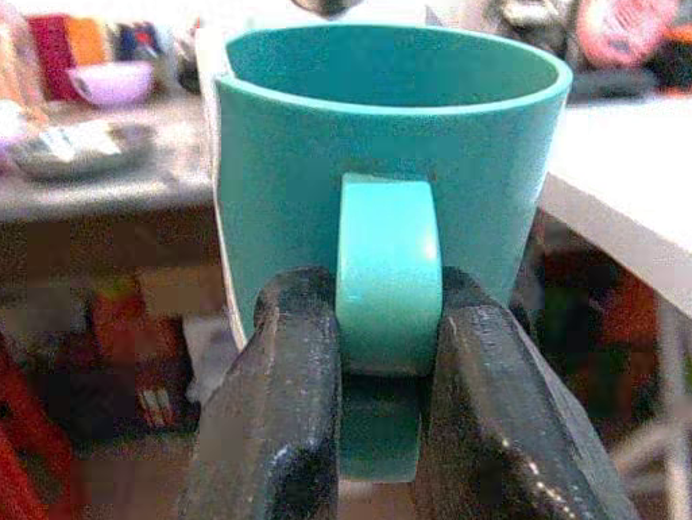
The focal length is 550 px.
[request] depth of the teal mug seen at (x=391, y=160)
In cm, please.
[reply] 8.9 cm
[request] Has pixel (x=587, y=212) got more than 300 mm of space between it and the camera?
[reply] yes
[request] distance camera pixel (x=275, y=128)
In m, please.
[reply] 0.091 m
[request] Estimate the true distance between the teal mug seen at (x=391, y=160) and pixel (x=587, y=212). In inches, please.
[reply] 16.0 in
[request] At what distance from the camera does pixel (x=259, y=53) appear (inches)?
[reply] 5.5 in
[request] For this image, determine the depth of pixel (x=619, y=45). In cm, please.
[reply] 79.5 cm
